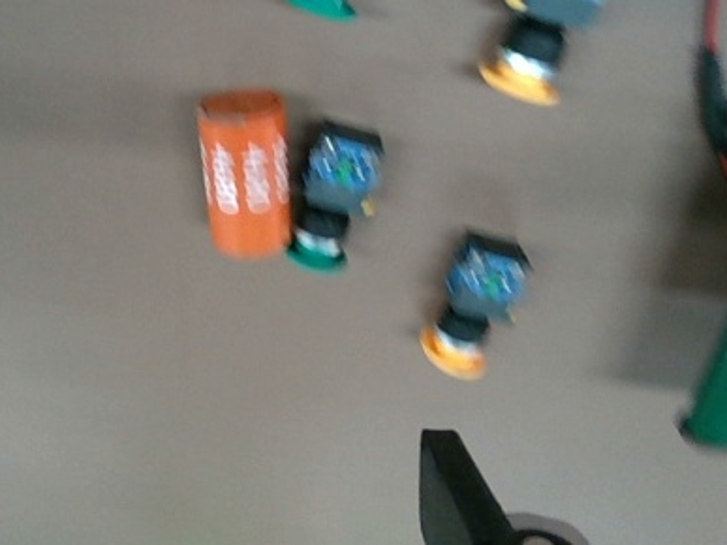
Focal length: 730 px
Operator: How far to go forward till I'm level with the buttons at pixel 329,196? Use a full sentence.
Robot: Counting only the direction the gripper points, the buttons at pixel 329,196 is ahead of the jaw tips by 228 mm.
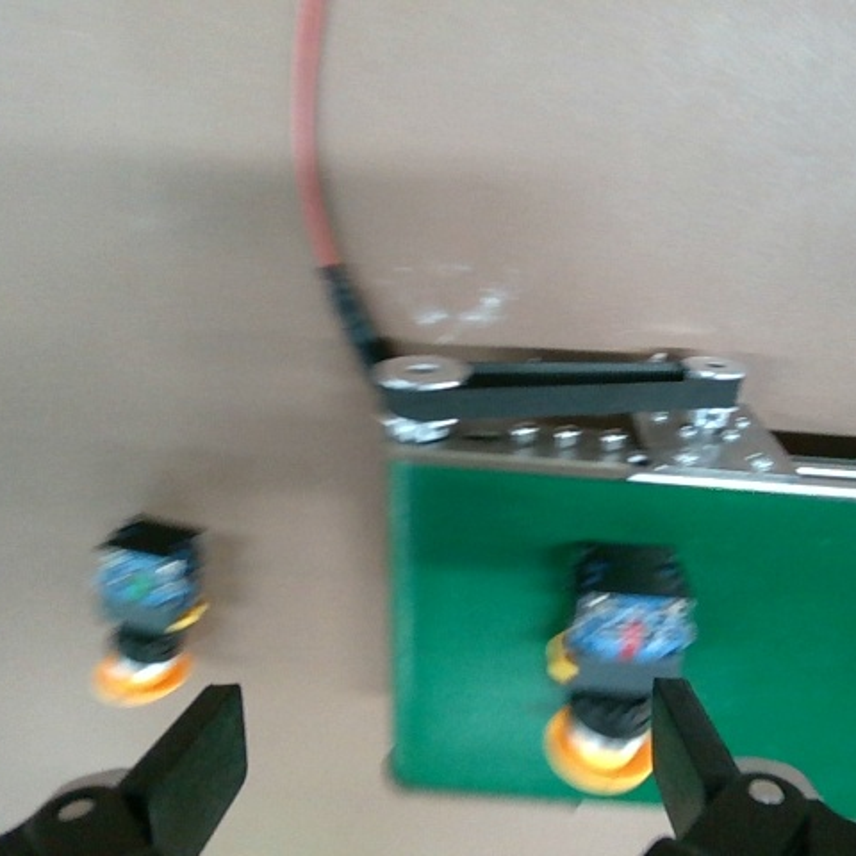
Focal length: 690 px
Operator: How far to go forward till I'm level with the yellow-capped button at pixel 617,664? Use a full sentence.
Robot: Counting only the direction the gripper points, the yellow-capped button at pixel 617,664 is ahead of the jaw tips by 56 mm.
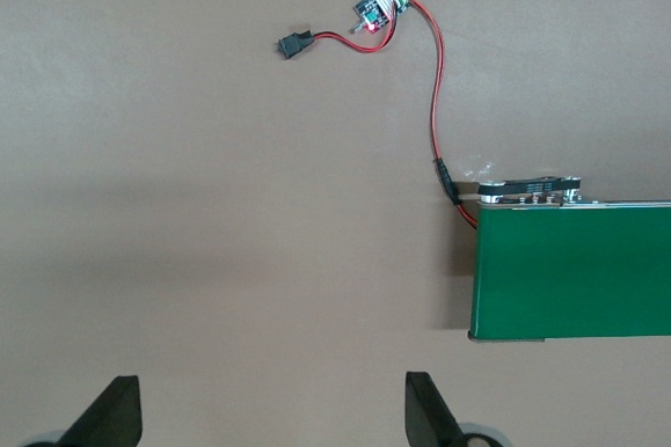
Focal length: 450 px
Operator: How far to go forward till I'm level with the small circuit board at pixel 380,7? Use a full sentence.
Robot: Counting only the direction the gripper points, the small circuit board at pixel 380,7 is ahead of the jaw tips by 337 mm.
